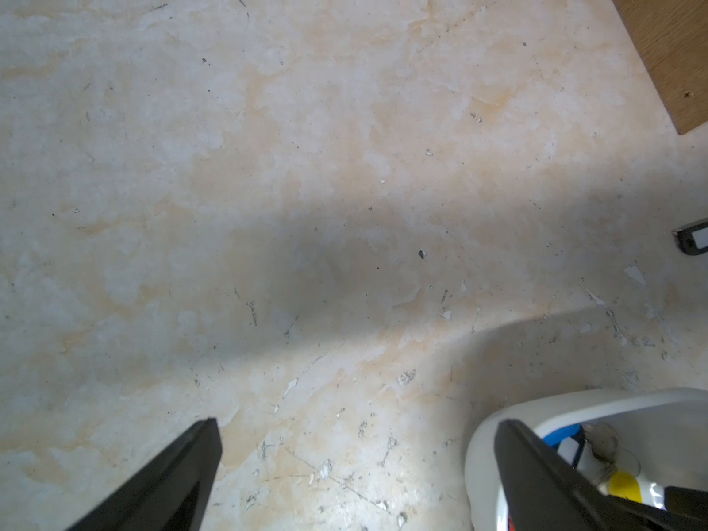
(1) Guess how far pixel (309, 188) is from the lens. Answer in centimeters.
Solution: 23.1 cm.
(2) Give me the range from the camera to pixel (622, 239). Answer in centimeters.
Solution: About 23.4 cm from the camera.
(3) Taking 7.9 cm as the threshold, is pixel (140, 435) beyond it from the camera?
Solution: yes
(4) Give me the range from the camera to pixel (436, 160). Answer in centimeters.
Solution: I'd say 23.9 cm.
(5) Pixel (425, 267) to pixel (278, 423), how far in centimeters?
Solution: About 14.4 cm.
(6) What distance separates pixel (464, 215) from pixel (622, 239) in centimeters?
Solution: Around 13.5 cm, point to point.
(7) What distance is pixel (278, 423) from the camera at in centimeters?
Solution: Approximately 20.0 cm.
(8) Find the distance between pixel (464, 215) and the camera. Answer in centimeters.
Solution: Looks like 23.2 cm.
